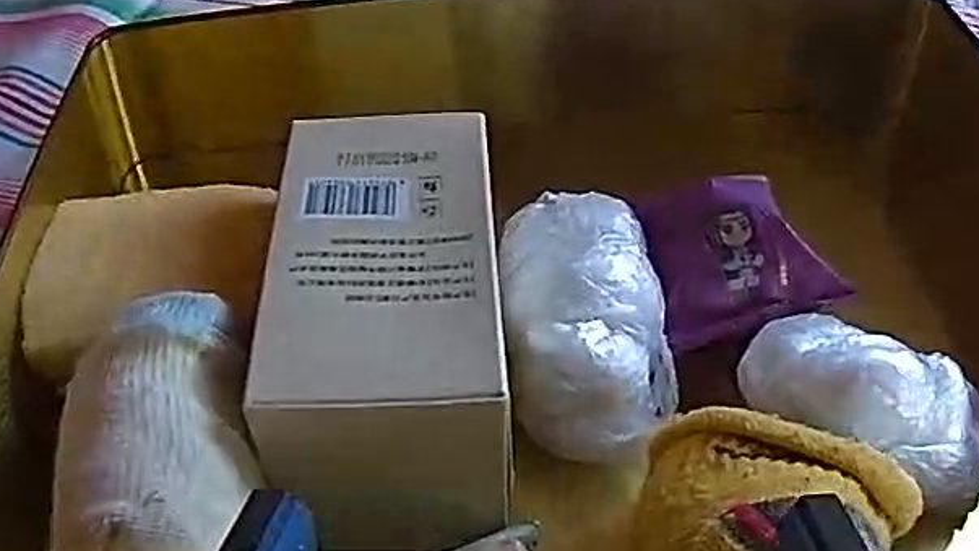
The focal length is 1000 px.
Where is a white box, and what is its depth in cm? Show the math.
Location: (379, 369)
Edge pixels: (253, 342), (501, 328)
Span in the image = sqrt((501 - 253)**2 + (342 - 328)**2) = 248 px
True span ~ 4.9 cm
Distance from the camera = focal length * true span / span in the image = 1000 * 4.9 / 248 = 19.8 cm
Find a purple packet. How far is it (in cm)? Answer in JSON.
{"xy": [729, 265], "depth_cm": 24.8}
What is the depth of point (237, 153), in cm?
31.4
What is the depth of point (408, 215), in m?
0.222
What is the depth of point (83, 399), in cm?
18.3
